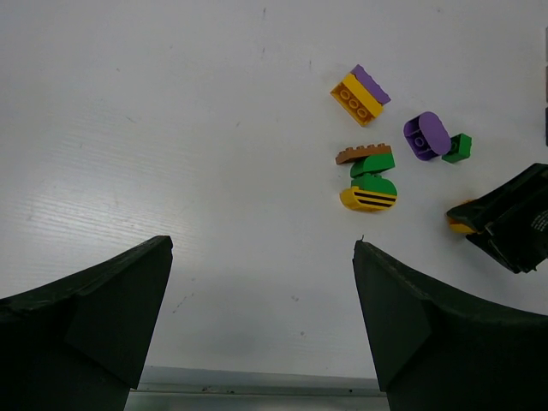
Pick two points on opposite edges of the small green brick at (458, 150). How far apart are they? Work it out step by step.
Physical span ≈ 4.2 cm
Edge pixels: (452, 163), (466, 135)
Apparent span = √((466 − 452)² + (163 − 135)²) = 31 px
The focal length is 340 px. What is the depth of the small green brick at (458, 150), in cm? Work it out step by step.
Depth = focal length × physical span / apparent span = 340 × 4.2 / 31 = 46.1 cm
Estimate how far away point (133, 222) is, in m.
0.34
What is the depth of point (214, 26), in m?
0.40
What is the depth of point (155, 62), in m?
0.37
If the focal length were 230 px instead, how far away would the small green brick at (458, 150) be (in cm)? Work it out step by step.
Depth = focal length × physical span / apparent span = 230 × 4.2 / 31 = 31.2 cm
